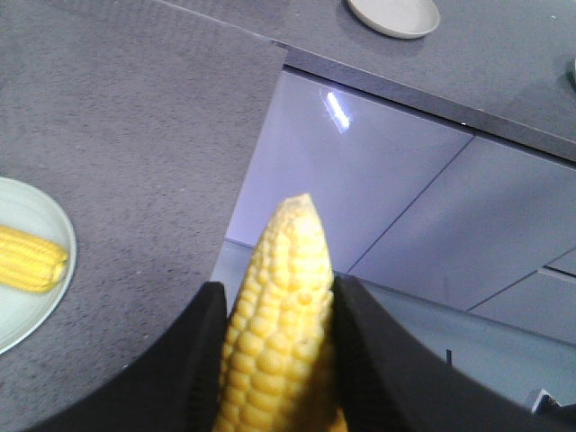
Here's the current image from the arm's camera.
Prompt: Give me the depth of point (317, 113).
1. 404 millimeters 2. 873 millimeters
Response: 2

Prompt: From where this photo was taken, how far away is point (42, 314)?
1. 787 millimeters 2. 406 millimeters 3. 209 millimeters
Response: 2

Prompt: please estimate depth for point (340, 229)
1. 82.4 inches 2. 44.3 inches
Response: 2

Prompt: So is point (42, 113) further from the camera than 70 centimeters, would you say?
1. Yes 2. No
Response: 2

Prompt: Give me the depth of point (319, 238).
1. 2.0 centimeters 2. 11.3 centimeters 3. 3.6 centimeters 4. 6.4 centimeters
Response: 2

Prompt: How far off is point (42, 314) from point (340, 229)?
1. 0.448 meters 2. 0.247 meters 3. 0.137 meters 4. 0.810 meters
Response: 4

